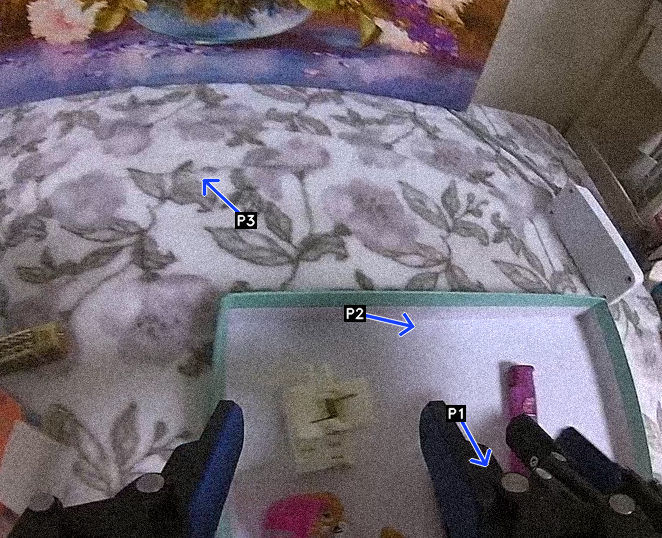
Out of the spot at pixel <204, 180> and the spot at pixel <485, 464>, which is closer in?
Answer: the spot at pixel <485, 464>
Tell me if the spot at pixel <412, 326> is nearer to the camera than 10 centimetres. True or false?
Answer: false
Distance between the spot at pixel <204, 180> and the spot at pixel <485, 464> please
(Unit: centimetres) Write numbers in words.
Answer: twenty-five centimetres
